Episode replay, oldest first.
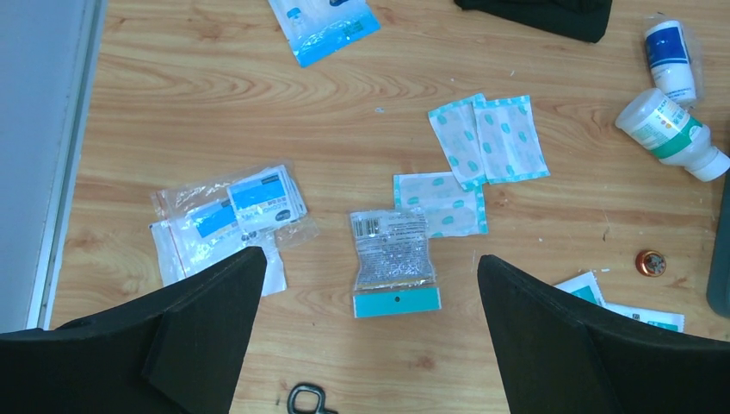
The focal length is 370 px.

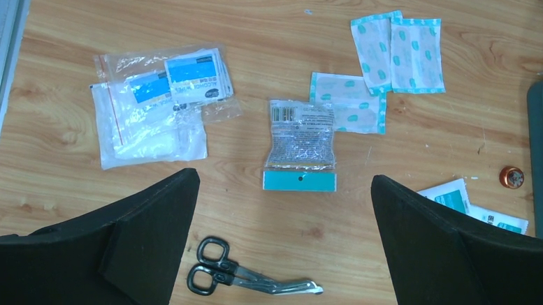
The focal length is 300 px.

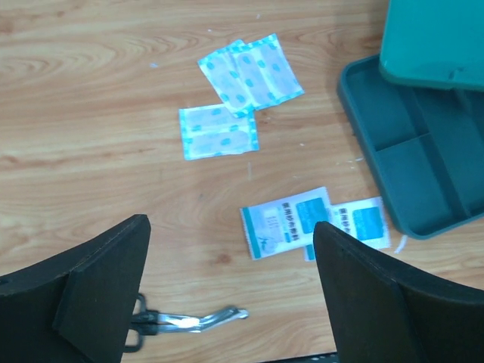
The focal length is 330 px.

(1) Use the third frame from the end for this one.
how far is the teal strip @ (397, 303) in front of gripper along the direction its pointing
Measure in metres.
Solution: 0.073 meters.
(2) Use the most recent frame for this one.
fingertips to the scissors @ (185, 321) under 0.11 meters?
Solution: No.
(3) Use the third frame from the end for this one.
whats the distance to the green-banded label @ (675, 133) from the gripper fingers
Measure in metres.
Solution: 0.351 meters.
